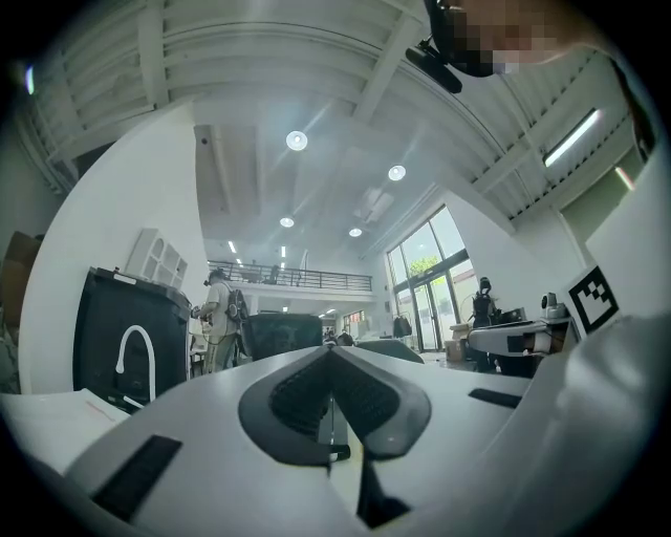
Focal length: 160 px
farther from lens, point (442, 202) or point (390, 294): point (390, 294)
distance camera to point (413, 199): 5.12 m
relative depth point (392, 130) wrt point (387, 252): -6.01 m
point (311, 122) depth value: 1.00 m
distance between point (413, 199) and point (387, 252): 2.72 m
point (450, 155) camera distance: 1.39 m
